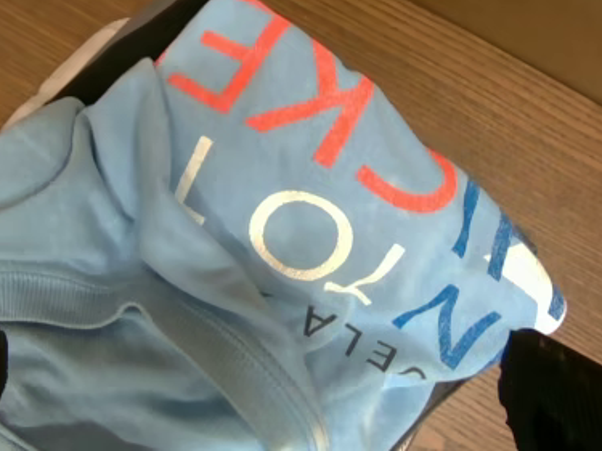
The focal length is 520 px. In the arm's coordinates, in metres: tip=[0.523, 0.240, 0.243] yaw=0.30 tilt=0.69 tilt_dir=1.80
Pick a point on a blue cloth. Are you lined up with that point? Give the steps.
Blue cloth: at (243, 267)
Going straight down, the gripper lands at: (236, 317)
Error right in the picture ≈ 0.002 m
Error up in the picture ≈ 0.017 m
Picture right, in the arm's axes = (cos(yaw), sin(yaw)) = (cos(0.30), sin(0.30)) = (0.955, 0.296)
Picture up, in the arm's axes = (-sin(yaw), cos(yaw)) = (-0.296, 0.955)
Move = error right × picture right + error up × picture up = 0.002 × (0.955, 0.296) + 0.017 × (-0.296, 0.955) = (-0.003, 0.017) m
Target = tip + move = (0.523, 0.240) + (-0.003, 0.017) = (0.520, 0.257) m
Length of the move = √((-0.003)² + 0.017²) = 0.017 m
Lined up (within 0.02 m)? 0.017 < 0.02, so yes
